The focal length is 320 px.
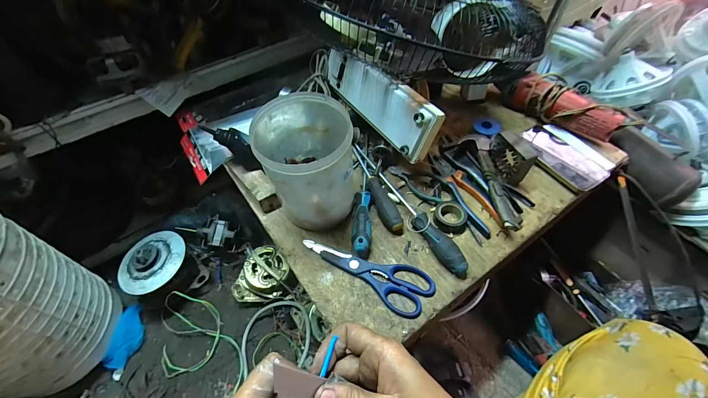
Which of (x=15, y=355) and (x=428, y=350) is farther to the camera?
(x=428, y=350)

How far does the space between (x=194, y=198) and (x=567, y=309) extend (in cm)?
91.8

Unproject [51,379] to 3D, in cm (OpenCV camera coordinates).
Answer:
(-58.1, 34.7, 60.8)

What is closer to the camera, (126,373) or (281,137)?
(281,137)

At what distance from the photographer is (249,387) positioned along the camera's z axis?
0.707ft

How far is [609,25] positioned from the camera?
76.8 centimetres

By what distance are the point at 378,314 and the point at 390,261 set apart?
0.084m

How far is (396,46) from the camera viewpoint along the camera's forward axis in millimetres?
524

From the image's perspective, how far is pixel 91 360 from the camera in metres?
0.656

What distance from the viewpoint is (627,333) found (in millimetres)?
373

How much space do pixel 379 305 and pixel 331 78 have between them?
0.447 m

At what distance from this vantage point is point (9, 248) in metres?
0.478

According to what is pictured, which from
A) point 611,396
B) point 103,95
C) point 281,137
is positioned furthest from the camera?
point 103,95

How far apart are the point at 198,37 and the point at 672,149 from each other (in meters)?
0.949

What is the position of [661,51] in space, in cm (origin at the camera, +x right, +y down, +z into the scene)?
(68.2, -32.7, 70.4)

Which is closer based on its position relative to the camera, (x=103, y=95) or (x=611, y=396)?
(x=611, y=396)

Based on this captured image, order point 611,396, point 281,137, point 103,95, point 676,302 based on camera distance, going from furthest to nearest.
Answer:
point 676,302
point 103,95
point 281,137
point 611,396

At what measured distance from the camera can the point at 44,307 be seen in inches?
20.94

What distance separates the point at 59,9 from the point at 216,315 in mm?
668

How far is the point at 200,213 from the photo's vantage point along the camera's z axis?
82.8cm

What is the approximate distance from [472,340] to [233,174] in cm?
63.2

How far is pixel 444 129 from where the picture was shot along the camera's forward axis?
0.674 meters

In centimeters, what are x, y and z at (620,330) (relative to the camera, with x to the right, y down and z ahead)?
(32.2, 15.9, 38.3)
